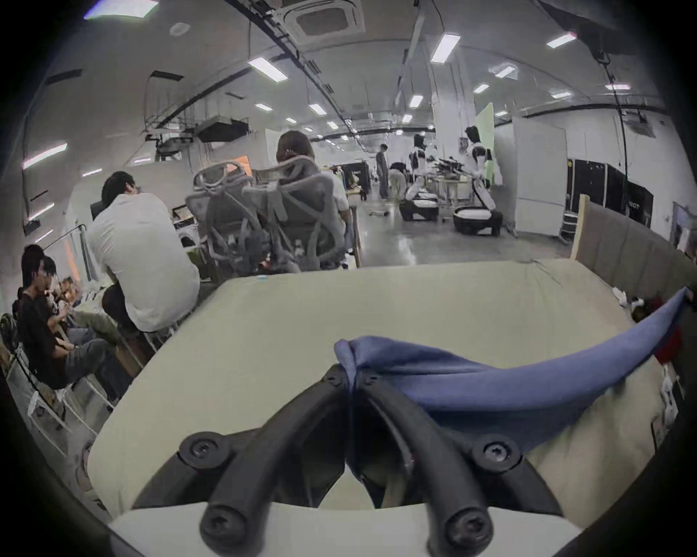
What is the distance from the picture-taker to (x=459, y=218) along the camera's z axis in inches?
100.71

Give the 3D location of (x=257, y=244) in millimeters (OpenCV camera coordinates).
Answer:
(-697, -267, 1467)

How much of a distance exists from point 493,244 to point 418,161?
181.1 centimetres

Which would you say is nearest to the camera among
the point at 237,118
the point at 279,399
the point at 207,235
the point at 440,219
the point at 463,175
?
the point at 279,399

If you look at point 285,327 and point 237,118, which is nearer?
point 285,327

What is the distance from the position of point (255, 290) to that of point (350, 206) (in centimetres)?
77.4

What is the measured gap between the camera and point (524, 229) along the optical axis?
2.309m

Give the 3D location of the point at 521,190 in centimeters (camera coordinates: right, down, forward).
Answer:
(244.7, -125.1, 207.7)

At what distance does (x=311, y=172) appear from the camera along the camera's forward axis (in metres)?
0.890

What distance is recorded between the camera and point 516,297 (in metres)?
0.565

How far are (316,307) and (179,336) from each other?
0.566 metres

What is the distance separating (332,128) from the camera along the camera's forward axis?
6023 millimetres

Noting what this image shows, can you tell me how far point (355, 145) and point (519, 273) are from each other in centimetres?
720.0

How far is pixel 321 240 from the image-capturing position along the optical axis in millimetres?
1239

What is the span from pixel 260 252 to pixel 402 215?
2716 millimetres

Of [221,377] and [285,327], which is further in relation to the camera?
[285,327]

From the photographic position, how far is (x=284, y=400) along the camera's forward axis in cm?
38.6

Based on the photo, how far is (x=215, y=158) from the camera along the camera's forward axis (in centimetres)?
544.8

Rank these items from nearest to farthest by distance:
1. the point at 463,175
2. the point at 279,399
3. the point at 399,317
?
the point at 279,399, the point at 399,317, the point at 463,175

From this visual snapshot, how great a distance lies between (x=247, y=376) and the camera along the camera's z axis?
447 mm

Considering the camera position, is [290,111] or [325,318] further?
[290,111]

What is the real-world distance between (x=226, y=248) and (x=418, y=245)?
2174 mm

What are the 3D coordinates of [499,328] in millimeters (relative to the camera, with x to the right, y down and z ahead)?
(423, 139, 473)
